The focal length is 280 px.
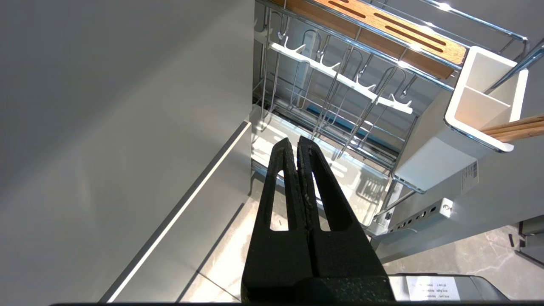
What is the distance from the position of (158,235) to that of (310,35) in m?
0.40

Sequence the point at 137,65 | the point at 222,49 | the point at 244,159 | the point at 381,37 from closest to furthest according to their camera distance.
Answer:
the point at 137,65, the point at 222,49, the point at 381,37, the point at 244,159

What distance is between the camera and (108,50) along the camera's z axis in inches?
7.10

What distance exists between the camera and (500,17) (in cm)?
49.2

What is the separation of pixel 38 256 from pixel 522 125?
1.564 feet

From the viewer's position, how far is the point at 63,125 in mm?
179

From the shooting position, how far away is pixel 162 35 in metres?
0.21

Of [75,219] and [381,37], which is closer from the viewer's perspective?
[75,219]

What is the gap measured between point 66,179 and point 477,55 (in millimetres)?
501

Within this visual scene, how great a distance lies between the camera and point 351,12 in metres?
0.42

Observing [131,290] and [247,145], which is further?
[247,145]

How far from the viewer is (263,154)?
0.75 m

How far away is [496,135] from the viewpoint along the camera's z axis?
31.9 centimetres

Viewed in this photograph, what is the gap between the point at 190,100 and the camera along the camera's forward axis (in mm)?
293

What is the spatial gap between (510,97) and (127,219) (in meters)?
0.49

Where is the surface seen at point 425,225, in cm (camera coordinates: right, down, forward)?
(29.8, 12.9, 53.2)

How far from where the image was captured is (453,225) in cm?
45.2

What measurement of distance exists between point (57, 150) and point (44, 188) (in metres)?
0.03

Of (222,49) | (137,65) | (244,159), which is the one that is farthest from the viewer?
(244,159)

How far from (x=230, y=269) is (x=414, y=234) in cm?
48.8

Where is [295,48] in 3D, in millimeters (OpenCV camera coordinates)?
(42, -193, 482)

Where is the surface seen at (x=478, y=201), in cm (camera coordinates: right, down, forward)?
(31.5, 6.6, 41.6)

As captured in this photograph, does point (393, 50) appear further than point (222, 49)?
Yes
